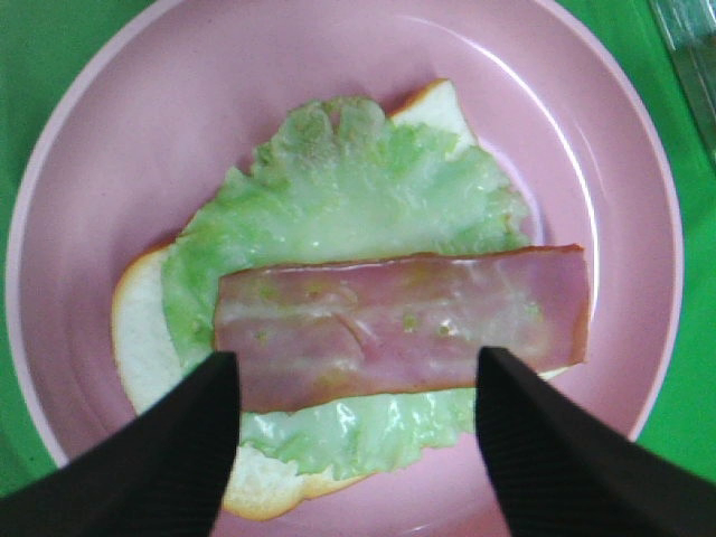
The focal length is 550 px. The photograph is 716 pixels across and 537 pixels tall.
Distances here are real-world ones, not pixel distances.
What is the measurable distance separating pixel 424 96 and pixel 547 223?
6.9 centimetres

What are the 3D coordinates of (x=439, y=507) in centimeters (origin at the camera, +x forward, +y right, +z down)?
(20.2, 3.0, 9.6)

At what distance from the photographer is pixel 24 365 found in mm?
150

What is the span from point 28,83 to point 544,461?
0.578 feet

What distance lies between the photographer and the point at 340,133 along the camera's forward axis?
0.167 m

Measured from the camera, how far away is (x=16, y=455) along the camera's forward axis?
18.1 cm

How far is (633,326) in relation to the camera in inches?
7.92

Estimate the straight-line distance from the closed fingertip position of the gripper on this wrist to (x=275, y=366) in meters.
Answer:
0.052

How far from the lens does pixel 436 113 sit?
174 millimetres

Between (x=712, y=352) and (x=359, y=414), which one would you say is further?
(x=712, y=352)

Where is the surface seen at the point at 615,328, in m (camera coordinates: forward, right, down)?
(0.205, 0.096, 0.031)

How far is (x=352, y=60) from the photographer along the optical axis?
18.0 cm

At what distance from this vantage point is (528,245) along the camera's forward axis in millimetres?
181

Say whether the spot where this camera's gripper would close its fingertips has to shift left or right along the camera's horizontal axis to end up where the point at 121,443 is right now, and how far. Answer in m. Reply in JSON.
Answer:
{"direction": "left", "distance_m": 0.034}

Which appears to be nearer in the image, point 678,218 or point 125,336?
point 125,336

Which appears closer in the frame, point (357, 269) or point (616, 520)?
point (616, 520)

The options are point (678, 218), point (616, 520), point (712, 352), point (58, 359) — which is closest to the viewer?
point (616, 520)

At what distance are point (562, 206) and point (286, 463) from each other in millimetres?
131

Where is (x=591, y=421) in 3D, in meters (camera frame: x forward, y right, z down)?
(0.088, 0.037, 0.028)

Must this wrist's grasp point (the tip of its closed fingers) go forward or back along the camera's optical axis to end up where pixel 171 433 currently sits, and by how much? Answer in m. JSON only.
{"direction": "back", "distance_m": 0.037}

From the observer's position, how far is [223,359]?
111 mm

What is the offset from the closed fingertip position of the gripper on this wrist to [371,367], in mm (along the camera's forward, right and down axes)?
(51, 5, 7)

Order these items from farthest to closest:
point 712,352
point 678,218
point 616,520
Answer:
point 712,352 → point 678,218 → point 616,520

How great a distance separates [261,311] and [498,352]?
7.6 cm

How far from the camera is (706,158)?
22.4 cm

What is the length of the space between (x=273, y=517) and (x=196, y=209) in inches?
4.02

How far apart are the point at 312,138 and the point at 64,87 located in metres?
0.080
